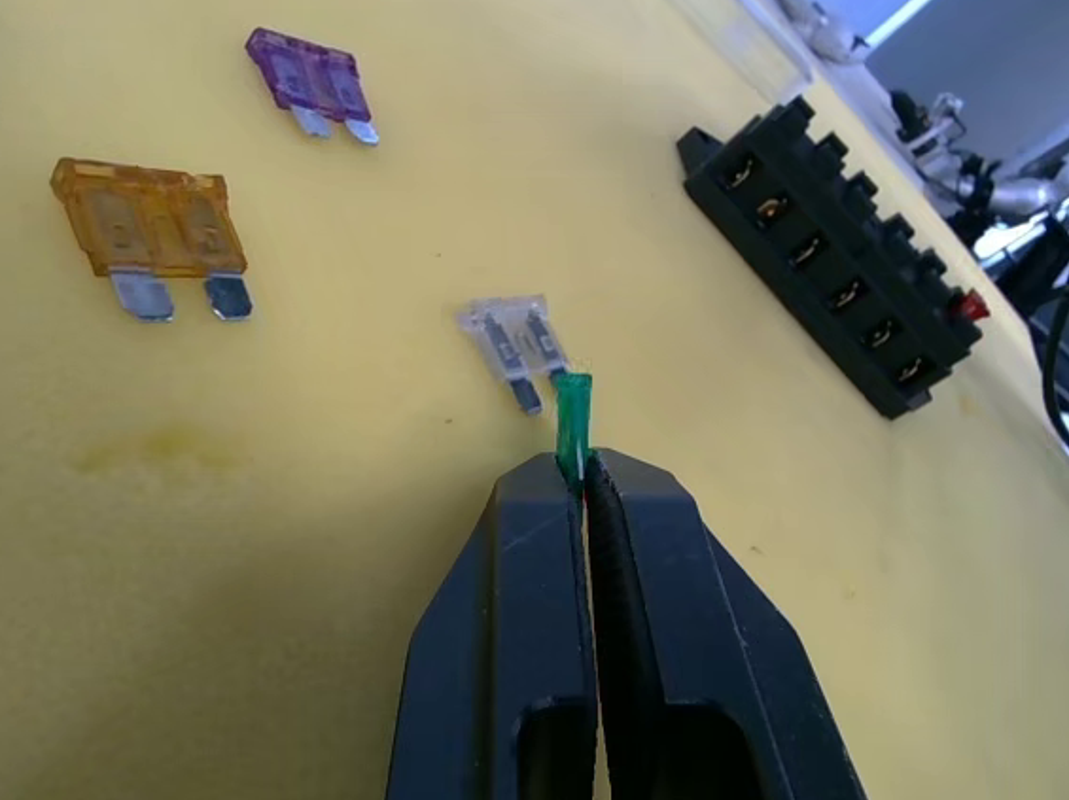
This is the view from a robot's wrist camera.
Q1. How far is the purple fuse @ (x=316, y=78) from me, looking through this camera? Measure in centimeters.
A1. Maybe 13.1 cm.

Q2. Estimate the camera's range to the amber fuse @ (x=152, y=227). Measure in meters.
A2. It's about 0.094 m away.

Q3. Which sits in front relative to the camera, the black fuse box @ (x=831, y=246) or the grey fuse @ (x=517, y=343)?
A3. It's the grey fuse.

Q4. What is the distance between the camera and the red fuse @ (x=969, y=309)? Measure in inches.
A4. The red fuse @ (x=969, y=309) sits about 8.4 in away.

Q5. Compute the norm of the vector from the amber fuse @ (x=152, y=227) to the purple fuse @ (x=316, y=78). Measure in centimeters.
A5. The distance is about 5.3 cm.

